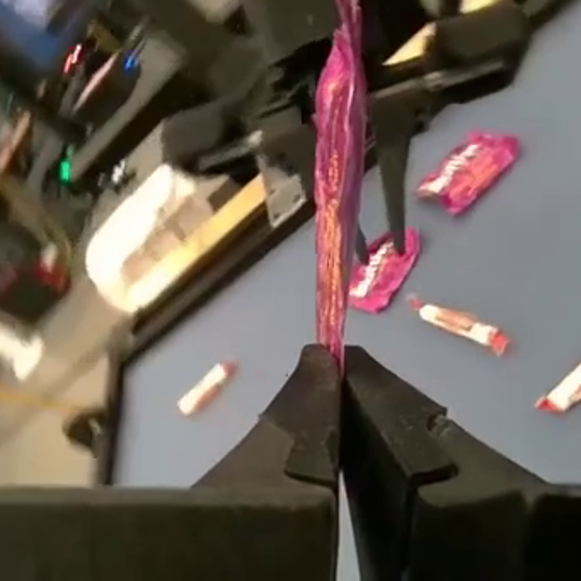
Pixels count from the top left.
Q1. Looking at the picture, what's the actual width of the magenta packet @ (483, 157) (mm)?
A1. Looks like 79 mm.

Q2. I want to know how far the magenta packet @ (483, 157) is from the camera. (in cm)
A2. Roughly 46.8 cm.

